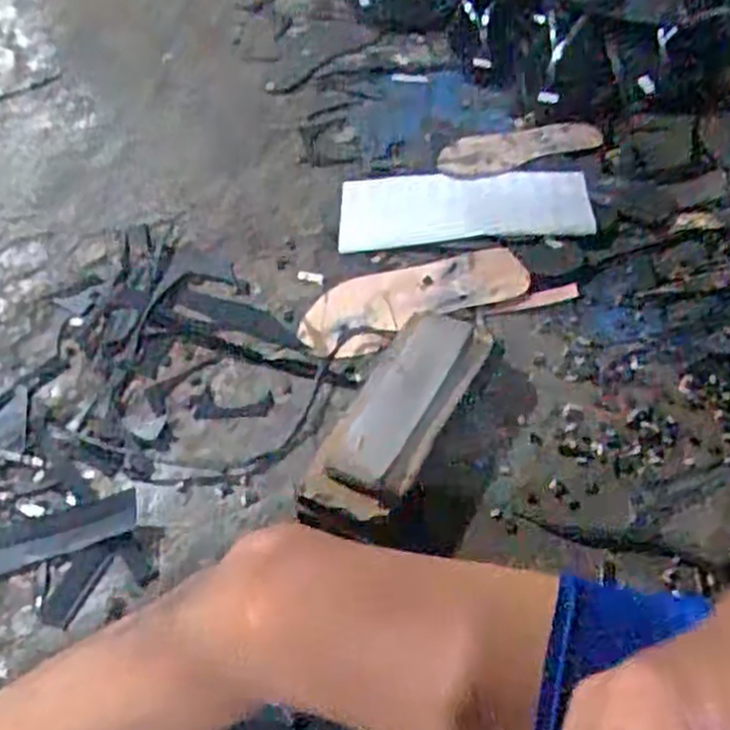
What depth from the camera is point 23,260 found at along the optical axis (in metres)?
0.907

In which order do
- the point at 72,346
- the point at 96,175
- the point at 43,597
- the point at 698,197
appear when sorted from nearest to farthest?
the point at 43,597, the point at 72,346, the point at 698,197, the point at 96,175

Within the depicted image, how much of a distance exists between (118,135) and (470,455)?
0.746 meters

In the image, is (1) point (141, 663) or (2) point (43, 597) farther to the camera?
(2) point (43, 597)

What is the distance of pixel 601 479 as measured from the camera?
27.33 inches

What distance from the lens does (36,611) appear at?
632mm

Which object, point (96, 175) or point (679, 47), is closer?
point (679, 47)

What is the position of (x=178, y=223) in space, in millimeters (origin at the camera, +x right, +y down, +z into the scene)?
(-212, -161, 911)

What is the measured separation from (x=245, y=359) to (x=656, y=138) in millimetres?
579

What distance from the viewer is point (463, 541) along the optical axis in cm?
63.7

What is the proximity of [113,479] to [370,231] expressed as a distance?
45.2 centimetres

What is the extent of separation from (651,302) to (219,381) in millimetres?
465

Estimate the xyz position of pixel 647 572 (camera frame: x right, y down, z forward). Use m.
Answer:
(0.235, 0.172, 0.624)

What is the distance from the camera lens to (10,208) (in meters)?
0.956

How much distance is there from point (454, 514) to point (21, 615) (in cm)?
36.5

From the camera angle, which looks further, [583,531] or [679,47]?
[679,47]

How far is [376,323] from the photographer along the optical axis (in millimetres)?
822

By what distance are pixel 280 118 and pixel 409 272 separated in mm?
409

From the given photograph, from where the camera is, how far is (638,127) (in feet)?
3.174

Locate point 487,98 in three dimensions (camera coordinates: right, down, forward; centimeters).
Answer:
(17.8, -38.0, 113.2)

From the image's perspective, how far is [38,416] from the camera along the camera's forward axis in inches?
30.22

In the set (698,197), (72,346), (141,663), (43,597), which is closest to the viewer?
(141,663)

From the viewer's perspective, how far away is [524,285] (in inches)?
33.39
